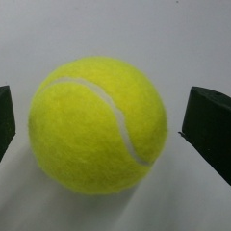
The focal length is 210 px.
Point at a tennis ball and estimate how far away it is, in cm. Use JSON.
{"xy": [97, 126], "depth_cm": 7.4}
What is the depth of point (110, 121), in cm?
7.4
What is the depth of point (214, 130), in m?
0.082
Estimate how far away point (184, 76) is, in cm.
16.9
